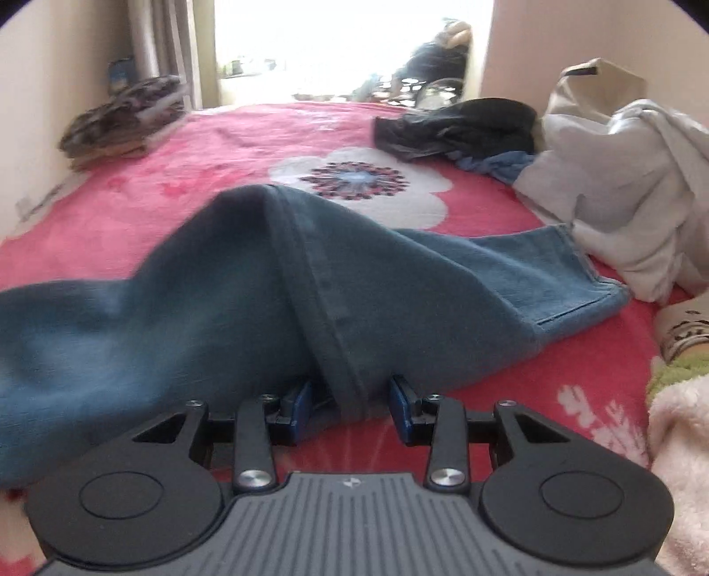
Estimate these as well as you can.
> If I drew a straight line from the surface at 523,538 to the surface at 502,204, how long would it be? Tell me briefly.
42.2 centimetres or so.
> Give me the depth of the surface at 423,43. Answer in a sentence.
That's 156.9 centimetres.
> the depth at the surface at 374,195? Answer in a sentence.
The surface at 374,195 sits about 36.8 centimetres away.
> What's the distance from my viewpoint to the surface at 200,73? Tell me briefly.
Somewhere near 141.4 centimetres.
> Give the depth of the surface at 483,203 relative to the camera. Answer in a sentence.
It's roughly 38.4 centimetres from the lens.
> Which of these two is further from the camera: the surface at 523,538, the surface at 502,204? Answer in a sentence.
I think the surface at 502,204.
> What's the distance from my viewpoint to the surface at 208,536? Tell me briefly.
4.1 centimetres.
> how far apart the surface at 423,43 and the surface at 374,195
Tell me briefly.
Estimated: 198.0 centimetres.
